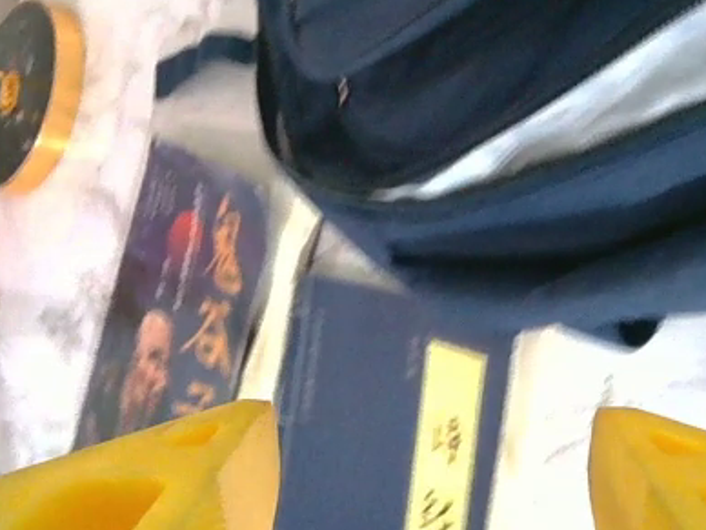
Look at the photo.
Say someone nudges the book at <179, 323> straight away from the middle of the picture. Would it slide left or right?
left

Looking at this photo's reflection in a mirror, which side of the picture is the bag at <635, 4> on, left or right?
left

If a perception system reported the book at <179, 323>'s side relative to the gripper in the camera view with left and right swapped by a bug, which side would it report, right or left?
right

